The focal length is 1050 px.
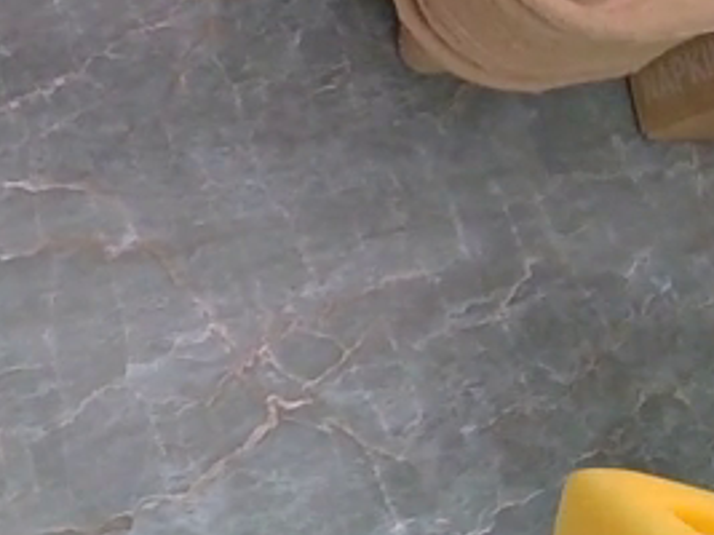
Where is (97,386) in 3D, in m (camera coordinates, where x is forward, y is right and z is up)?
(0.302, -0.075, -0.034)

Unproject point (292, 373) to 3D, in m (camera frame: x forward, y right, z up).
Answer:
(0.331, -0.020, -0.032)

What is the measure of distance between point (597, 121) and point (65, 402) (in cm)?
22.0

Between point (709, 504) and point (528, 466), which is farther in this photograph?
point (528, 466)

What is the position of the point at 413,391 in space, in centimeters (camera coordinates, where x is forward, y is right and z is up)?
(34.9, 1.6, -3.8)

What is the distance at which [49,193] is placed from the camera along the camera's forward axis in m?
0.304

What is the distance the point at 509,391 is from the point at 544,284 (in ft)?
0.130

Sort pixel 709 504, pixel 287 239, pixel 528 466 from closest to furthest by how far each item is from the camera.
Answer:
1. pixel 709 504
2. pixel 287 239
3. pixel 528 466

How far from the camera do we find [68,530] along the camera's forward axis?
0.959 feet

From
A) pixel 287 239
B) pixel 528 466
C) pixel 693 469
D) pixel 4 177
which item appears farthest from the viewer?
pixel 693 469

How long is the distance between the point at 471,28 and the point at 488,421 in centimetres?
13.1

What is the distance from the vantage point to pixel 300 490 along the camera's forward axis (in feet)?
1.069

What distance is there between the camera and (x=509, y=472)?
1.180 ft

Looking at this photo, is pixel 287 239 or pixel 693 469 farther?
pixel 693 469

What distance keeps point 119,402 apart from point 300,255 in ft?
0.245

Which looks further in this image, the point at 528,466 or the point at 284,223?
the point at 528,466

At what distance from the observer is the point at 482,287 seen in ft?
1.205

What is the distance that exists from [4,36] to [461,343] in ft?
0.581

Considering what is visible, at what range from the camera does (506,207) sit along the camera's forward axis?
1.238ft

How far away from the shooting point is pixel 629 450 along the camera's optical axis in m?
0.382

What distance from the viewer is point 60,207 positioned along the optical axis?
0.305m

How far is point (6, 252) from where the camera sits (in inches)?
11.63

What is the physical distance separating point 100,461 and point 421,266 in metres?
0.123
